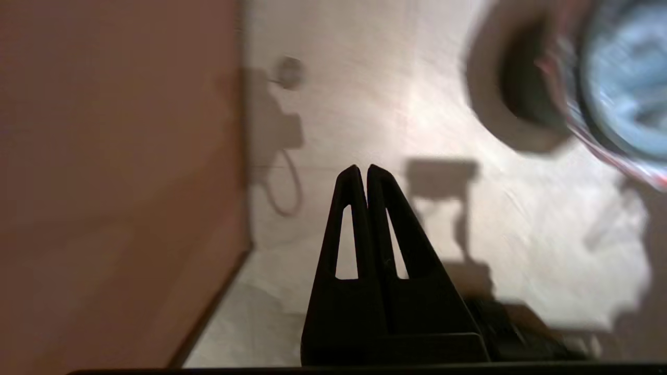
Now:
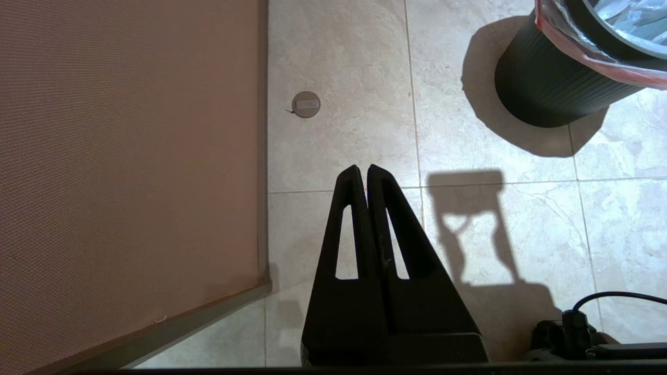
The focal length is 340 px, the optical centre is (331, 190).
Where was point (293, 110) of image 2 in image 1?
[275, 79]
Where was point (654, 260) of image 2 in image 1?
[586, 253]
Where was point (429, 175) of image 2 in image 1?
[408, 160]
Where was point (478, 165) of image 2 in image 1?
[457, 155]
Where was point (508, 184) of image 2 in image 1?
[481, 176]
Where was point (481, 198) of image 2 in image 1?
[452, 186]
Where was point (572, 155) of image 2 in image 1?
[550, 155]
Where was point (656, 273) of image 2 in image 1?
[583, 263]
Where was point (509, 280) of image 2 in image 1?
[461, 260]
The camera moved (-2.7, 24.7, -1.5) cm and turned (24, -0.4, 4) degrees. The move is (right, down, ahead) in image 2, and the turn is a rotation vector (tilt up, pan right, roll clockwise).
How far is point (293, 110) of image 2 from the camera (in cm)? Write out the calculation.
Same point in image 1: (275, 79)
Lens distortion: small
Corrected for the turn = (275, 79) rotated by (-24, 0.4, -4) degrees = (277, 229)
Disparity in y = 229 − 110 = 119 px
Pixels from centre = 229 − 190 = 39 px
Depth = (focal length × move down − pixels from centre × move ahead) ÷ disparity = (340 × 24.7 − 39 × (-1.5)) ÷ 119 = (8398 − (-58.5)) ÷ 119 = 8456.5 ÷ 119 = 71.1 cm
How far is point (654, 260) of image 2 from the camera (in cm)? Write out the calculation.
Same point in image 1: (586, 253)
Lens distortion: small
Corrected for the turn = (586, 253) rotated by (-24, 0.4, -4) degrees = (646, 401)
Disparity in y = 401 − 260 = 141 px
Pixels from centre = 401 − 190 = 211 px
Depth = (focal length × move down − pixels from centre × move ahead) ÷ disparity = (340 × 24.7 − 211 × (-1.5)) ÷ 141 = (8398 − (-316.5)) ÷ 141 = 8714.5 ÷ 141 = 61.8 cm
